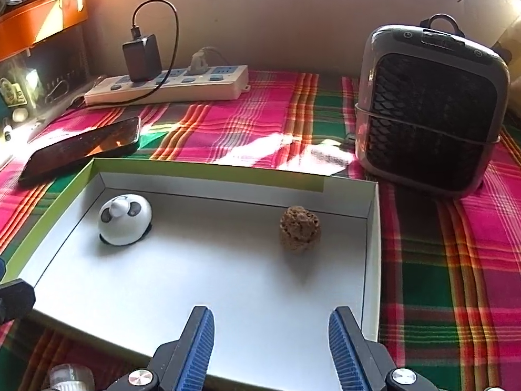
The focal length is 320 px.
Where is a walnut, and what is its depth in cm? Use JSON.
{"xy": [298, 223], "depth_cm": 19.7}
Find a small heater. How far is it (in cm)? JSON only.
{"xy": [432, 90], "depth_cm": 19.0}
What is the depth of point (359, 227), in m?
0.227
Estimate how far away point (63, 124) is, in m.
0.408
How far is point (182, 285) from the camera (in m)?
0.203
